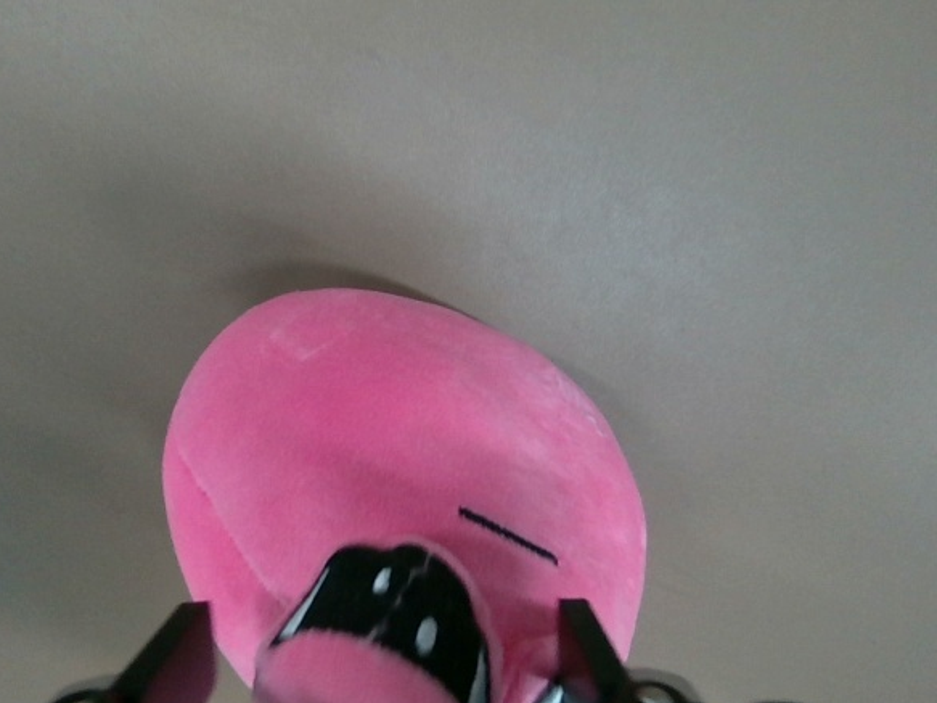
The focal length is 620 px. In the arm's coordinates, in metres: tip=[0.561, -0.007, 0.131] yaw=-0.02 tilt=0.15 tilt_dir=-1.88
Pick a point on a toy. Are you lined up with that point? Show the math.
Toy: at (396, 486)
Spot straight below the gripper: (411, 449)
Offset right in the image ~ 0.000 m
Offset up in the image ~ 0.020 m, ignoring height (the point only appears below the landing spot because of the viewpoint)
Image right, in the arm's axes = (cos(yaw), sin(yaw)) = (cos(-0.02), sin(-0.02)) = (1.000, -0.020)
Image up, in the arm's axes = (-sin(yaw), cos(yaw)) = (0.020, 1.000)
Move = offset right * image right + offset up * image up = 0.000 * (1.000, -0.020) + 0.020 * (0.020, 1.000) = (0.000, 0.020) m
Target = tip + move = (0.561, -0.007) + (0.000, 0.020) = (0.561, 0.013) m
Length of the move = sqrt(0.000**2 + 0.020**2) = 0.02000 m
Lined up (within 0.02 m)? 0.02000 >= 0.02, so no
